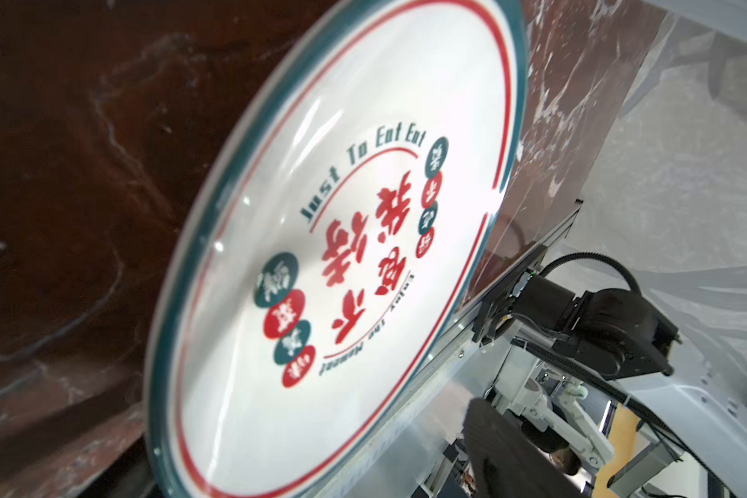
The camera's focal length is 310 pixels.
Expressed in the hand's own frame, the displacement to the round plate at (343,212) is 6 mm right, 46 mm up and 40 mm forward.
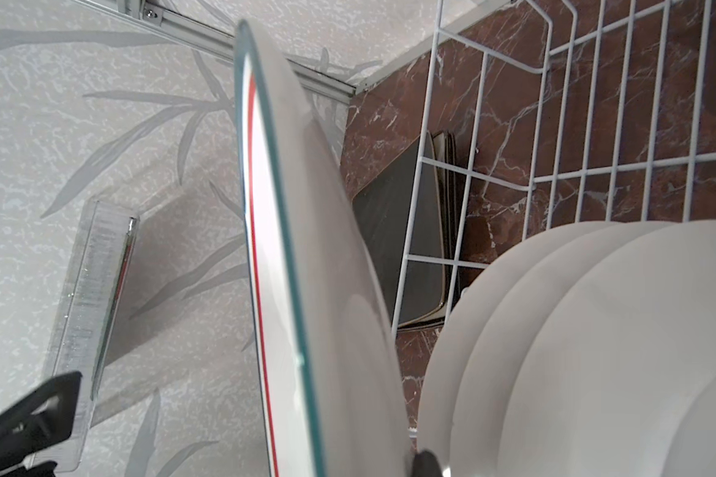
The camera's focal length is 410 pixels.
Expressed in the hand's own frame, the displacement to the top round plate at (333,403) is 8 mm left, 36 mm up and 15 mm back.
